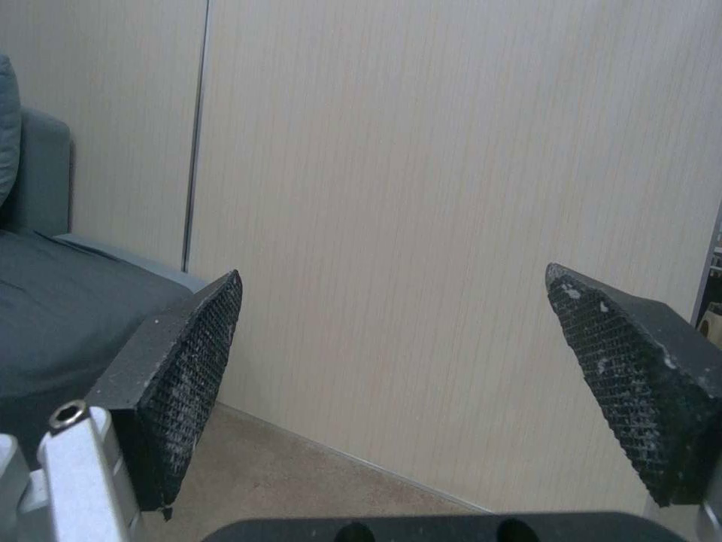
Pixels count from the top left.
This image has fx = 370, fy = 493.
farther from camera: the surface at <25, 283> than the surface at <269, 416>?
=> no
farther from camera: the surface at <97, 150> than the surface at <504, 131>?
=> yes
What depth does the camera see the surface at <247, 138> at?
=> 1015 millimeters
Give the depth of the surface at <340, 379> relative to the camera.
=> 1039 millimeters
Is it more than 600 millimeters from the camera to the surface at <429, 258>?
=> yes
